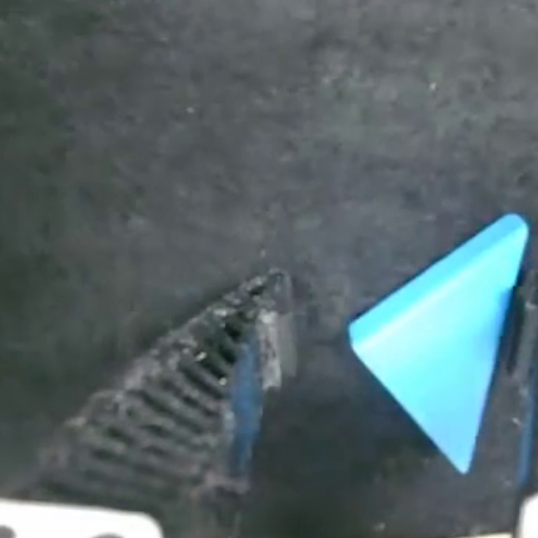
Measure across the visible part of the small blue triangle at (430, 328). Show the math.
Actual span ≈ 2.5 cm
Endpoints: (365, 311), (498, 346)
Apparent span = √((498 − 365)² + (346 − 311)²) = 138 px
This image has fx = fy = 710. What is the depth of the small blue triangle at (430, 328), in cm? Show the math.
Distance = focal length × actual span / apparent span = 710 × 2.5 / 138 = 12.9 cm
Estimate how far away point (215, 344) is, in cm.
10.6
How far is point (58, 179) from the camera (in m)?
0.110
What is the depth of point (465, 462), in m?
0.137
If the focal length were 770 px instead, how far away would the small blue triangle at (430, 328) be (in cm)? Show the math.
Distance = focal length × actual span / apparent span = 770 × 2.5 / 138 = 13.9 cm
